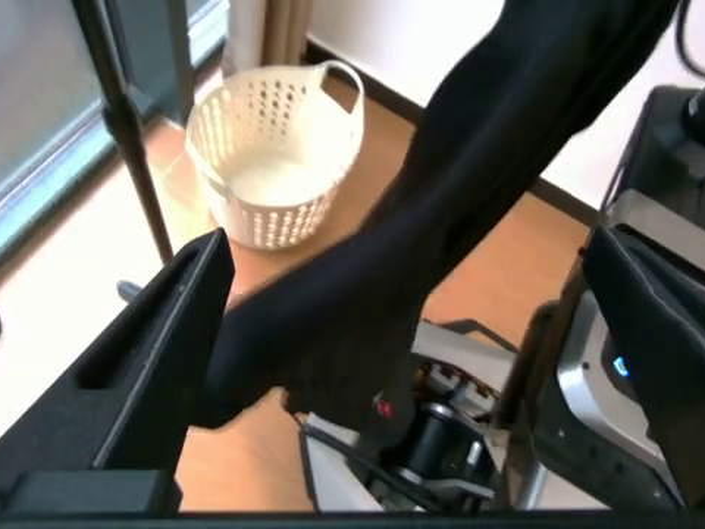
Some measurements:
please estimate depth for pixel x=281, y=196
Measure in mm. 1408 mm
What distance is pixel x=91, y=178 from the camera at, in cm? 132.6 cm
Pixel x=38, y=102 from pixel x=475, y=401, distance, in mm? 1268 mm
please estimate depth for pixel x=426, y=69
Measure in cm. 150.1 cm
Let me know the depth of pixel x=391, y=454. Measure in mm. 1031 mm
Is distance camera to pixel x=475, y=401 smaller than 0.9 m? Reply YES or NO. NO
